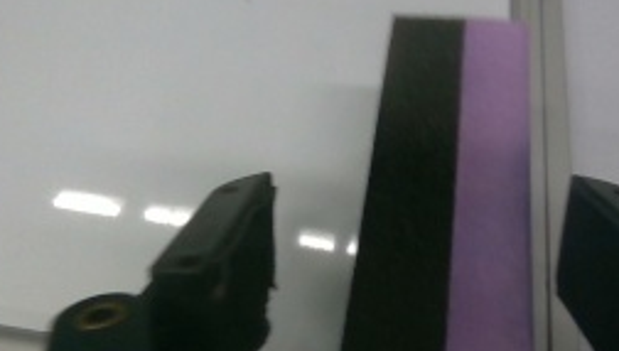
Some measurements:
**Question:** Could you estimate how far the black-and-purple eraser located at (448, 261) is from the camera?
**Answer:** Roughly 8.5 cm.

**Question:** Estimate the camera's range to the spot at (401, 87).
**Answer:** Close to 10.5 cm.

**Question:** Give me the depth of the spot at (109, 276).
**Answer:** The camera is 14.5 cm from the spot at (109, 276).

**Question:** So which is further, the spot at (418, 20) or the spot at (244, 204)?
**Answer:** The spot at (418, 20) is the more distant one.

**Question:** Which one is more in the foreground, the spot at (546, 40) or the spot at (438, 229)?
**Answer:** I'd say the spot at (438, 229).

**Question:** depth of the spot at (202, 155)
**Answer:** Maybe 16.2 cm.

